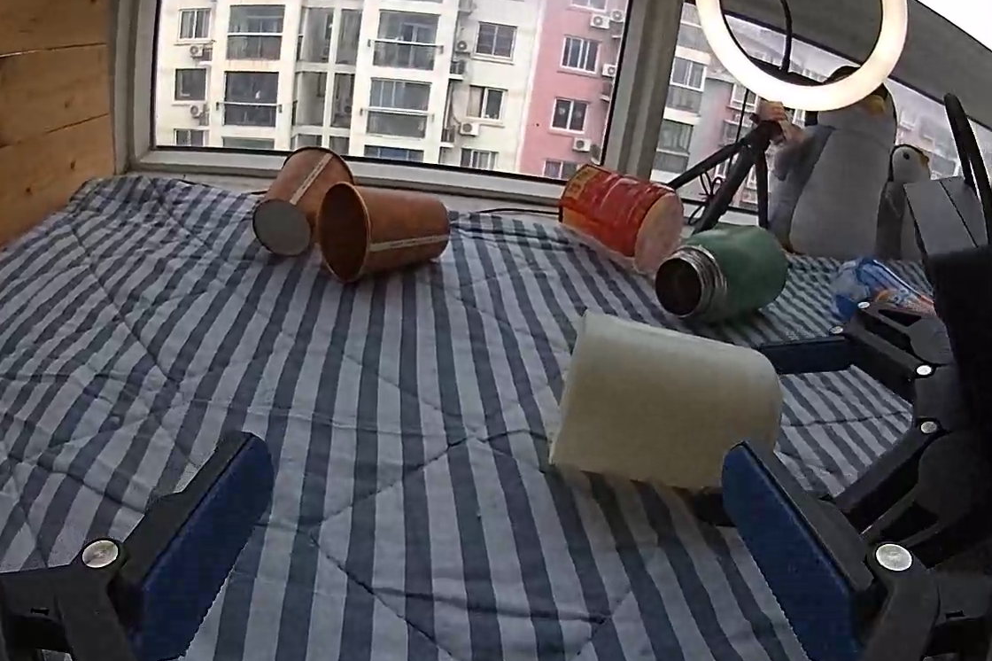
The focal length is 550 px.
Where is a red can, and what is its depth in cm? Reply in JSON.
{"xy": [631, 217], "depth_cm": 47.0}
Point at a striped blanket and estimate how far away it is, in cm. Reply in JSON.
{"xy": [444, 613], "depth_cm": 16.4}
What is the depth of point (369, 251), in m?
0.375
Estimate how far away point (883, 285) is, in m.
0.419
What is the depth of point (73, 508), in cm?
15.8
